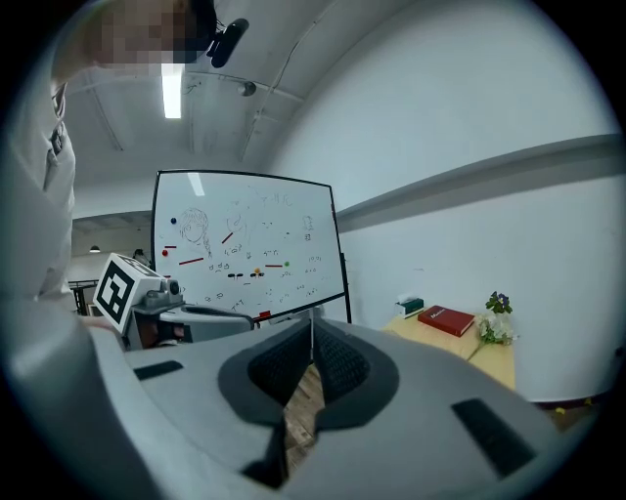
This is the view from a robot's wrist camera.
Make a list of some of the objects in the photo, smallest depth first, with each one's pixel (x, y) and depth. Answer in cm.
- ceiling light: [194, 178], 64.4 cm
- green tissue box: [408, 309], 68.6 cm
- whiteboard: [256, 246], 80.2 cm

